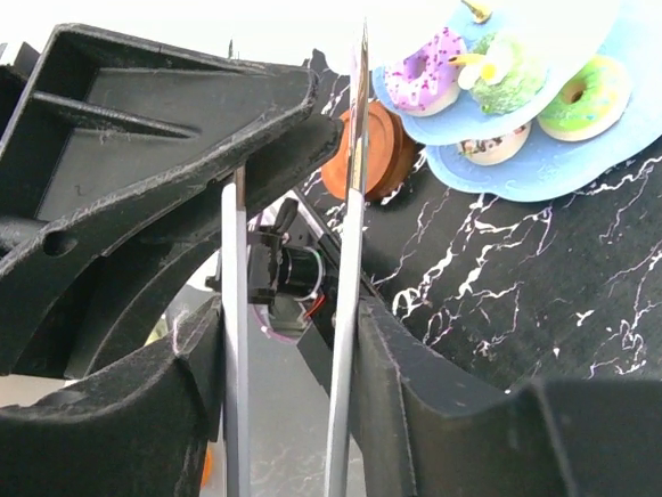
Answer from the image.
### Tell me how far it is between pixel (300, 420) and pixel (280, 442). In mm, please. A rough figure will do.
About 47 mm

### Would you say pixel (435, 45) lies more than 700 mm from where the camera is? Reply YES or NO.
NO

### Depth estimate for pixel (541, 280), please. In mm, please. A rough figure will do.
About 417 mm

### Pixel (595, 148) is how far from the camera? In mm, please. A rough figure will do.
About 394 mm

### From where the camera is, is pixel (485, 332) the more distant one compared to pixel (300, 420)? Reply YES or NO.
NO

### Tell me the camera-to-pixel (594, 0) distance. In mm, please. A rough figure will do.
About 304 mm

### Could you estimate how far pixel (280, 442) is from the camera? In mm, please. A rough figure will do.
About 609 mm

